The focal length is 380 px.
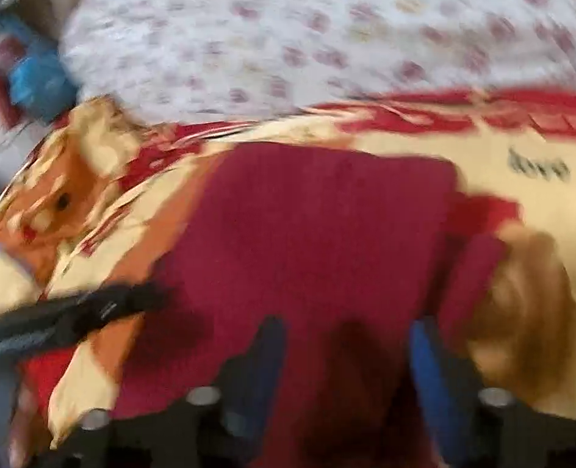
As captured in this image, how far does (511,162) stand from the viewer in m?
0.255

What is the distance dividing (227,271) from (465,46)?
1.091 ft

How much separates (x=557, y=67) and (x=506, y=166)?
0.161m

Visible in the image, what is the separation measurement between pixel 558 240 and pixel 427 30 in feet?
0.896

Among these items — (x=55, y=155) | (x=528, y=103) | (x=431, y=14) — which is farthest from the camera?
(x=55, y=155)

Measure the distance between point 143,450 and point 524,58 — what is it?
426mm

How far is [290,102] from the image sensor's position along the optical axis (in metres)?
0.495

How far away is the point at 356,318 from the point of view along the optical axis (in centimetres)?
16.1

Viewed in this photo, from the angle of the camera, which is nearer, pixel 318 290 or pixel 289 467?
pixel 289 467

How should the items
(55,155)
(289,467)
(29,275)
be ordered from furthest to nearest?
(55,155), (29,275), (289,467)

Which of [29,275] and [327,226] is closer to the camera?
[327,226]

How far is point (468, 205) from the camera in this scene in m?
0.235

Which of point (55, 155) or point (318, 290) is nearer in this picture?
point (318, 290)

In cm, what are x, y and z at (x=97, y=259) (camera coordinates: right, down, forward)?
(-24.7, 3.3, 43.9)

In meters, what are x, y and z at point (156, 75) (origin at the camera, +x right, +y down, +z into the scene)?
(-0.255, -0.290, 0.628)

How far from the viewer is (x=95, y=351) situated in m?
0.334

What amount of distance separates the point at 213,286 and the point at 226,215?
0.052m

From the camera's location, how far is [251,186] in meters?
0.249

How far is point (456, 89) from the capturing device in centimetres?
35.6

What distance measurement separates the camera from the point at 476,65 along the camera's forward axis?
337 millimetres

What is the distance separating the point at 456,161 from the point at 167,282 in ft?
0.794

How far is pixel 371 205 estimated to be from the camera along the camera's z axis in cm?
19.7

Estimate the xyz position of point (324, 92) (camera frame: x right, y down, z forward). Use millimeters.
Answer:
(43, -183, 460)
